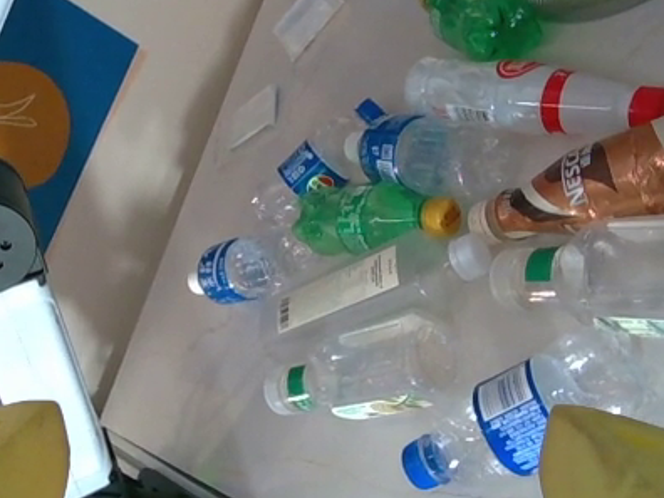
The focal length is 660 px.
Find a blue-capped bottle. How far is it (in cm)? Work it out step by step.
Pixel: (591, 368)
Edges: (411, 482), (636, 353)
Size in pixels = √((636 − 411)² + (482 − 353)²) = 259 px
Physical size ≈ 15.6 cm
Distance from the camera = focal length × physical size ÷ size in pixels = 660 × 15.6 ÷ 259 = 39.8 cm
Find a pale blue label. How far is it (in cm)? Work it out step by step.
Pixel: (512, 413)
Edges: (497, 376), (533, 471)
Size in pixels = √((533 − 497)² + (471 − 376)²) = 102 px
Physical size ≈ 5.3 cm
Distance from the camera = focal length × physical size ÷ size in pixels = 660 × 5.3 ÷ 102 = 34.3 cm
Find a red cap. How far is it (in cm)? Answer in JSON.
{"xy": [651, 103], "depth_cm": 41.1}
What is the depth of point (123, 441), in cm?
75.6
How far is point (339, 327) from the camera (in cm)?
50.2
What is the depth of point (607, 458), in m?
0.075
